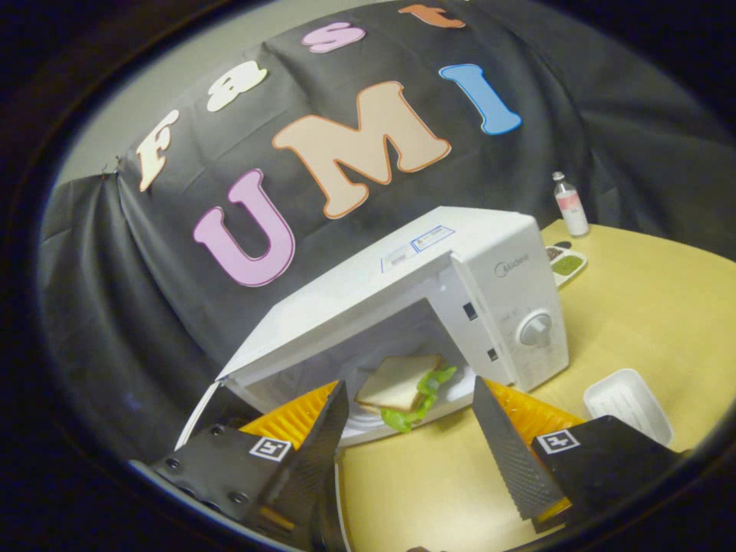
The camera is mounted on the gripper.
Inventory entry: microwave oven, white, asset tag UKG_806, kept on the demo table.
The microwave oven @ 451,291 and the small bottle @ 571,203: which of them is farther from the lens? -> small bottle
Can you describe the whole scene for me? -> A white microwave sits open on a light yellow table, with a sandwich and some lettuce at its opening between two gripper fingers. A bottle, a white tray and a dish with food are also on the table. Behind it all hangs a black cloth decorated with large colourful letters.
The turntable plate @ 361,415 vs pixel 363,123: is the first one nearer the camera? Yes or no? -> Yes
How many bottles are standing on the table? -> There is one bottle on the table.
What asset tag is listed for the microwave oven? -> The asset tag listed for the microwave oven is UKG_806.
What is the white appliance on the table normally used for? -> It is a microwave, normally used for heating or cooking food.
